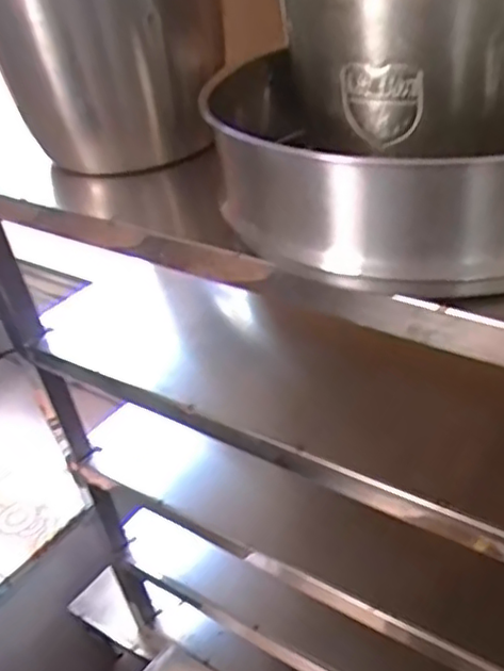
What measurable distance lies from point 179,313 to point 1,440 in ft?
1.749

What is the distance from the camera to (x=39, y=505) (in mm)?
1060

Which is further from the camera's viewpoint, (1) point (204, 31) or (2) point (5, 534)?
(2) point (5, 534)

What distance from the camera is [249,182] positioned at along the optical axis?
42.4 cm

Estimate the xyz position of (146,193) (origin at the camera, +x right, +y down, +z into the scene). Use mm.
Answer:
(-83, -111, 583)

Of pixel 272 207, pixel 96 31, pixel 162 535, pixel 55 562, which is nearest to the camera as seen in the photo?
pixel 272 207

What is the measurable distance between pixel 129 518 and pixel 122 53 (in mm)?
549

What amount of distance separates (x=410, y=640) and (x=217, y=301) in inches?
19.27

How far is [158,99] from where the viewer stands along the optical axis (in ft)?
1.743

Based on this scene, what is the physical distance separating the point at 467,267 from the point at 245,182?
139mm

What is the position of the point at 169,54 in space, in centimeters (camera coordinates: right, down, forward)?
(-5.6, -19.5, 52.5)

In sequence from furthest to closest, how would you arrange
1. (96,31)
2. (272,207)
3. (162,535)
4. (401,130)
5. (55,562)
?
(55,562), (162,535), (96,31), (272,207), (401,130)

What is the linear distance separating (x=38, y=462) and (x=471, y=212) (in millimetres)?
927

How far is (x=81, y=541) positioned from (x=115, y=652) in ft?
0.677

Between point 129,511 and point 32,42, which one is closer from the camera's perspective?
point 32,42

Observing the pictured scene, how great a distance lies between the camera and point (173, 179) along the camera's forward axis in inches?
22.71

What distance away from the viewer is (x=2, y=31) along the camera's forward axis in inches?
19.94

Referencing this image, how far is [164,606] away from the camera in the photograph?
0.952 meters

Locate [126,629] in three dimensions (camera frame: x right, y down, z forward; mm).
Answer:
(-196, 457, 1042)

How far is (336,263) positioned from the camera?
42.7 centimetres

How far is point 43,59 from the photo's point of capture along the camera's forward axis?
530 millimetres

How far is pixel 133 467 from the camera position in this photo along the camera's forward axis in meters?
0.818
